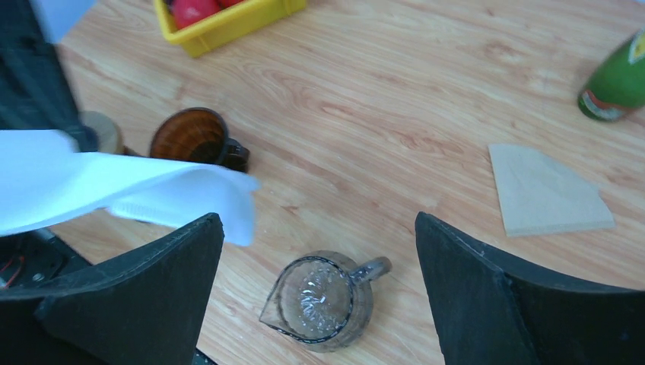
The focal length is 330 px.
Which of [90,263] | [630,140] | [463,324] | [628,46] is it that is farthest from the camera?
[90,263]

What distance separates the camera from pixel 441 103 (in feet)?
1.493

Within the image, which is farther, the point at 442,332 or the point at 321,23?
the point at 321,23

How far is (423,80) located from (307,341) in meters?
0.378

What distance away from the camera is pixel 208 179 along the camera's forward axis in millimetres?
136

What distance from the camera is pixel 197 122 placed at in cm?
42.7

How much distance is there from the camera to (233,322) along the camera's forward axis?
0.394 m

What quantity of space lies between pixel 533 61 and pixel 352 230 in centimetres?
35.0

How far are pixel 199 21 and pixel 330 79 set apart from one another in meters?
0.222

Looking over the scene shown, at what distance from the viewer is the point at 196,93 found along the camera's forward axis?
0.530 metres

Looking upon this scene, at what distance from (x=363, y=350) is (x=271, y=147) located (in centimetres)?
28.6

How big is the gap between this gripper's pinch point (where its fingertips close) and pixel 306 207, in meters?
0.283

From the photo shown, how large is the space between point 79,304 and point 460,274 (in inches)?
3.82

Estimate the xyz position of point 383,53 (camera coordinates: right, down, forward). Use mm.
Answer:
(99, -195, 500)

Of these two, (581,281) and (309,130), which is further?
(309,130)

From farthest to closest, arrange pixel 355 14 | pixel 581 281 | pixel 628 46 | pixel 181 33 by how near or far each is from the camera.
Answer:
1. pixel 355 14
2. pixel 181 33
3. pixel 628 46
4. pixel 581 281

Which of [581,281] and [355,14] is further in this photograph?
[355,14]

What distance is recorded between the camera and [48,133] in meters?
0.149

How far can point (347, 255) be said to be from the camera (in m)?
0.383

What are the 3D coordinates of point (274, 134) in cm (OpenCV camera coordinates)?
(-6.5, -6.7, 47.8)

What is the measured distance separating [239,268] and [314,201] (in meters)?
0.128

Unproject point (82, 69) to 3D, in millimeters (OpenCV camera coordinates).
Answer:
(-435, -204, 593)

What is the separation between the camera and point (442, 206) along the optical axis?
404 mm

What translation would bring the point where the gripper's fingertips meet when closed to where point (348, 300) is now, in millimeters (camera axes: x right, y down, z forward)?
(33, 91, 145)

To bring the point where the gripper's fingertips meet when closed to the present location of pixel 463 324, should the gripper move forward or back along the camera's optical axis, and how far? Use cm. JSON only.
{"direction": "back", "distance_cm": 5.2}

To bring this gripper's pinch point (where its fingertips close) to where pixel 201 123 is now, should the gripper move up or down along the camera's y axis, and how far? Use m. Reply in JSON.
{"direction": "up", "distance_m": 0.093}

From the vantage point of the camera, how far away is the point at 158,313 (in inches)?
3.58
